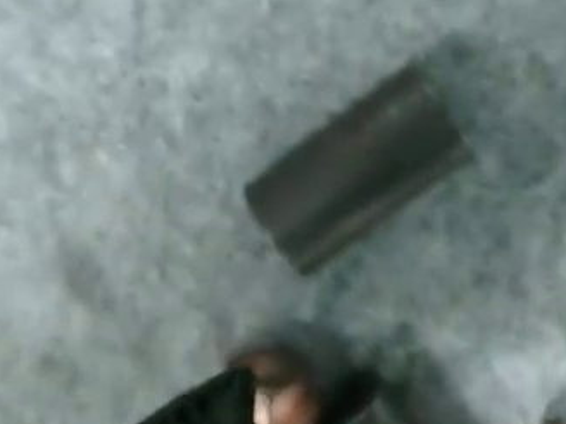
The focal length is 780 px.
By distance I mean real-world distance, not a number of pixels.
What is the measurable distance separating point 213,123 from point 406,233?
3.4 cm

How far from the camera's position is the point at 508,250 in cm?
11.7

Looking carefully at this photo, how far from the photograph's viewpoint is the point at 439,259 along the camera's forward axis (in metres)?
0.119

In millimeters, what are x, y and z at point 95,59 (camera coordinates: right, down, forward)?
(-27, -22, 113)

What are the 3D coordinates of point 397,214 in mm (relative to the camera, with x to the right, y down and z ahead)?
(17, 0, 117)

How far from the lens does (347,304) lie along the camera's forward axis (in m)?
0.124

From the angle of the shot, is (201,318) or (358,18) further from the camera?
(201,318)

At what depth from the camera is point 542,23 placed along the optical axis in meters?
0.103

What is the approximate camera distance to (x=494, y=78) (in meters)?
0.107

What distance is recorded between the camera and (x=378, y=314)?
124 mm

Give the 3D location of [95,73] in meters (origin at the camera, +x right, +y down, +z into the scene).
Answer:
(-0.027, -0.020, 0.114)

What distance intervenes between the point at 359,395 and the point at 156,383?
34 mm

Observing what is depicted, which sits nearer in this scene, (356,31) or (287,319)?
(356,31)

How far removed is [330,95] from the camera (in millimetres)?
111

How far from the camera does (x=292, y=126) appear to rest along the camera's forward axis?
0.113 m

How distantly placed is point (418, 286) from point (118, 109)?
2.09 inches

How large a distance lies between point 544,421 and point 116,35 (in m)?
0.092

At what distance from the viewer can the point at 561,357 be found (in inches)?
4.88

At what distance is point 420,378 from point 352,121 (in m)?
0.046

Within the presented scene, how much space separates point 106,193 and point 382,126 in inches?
1.70
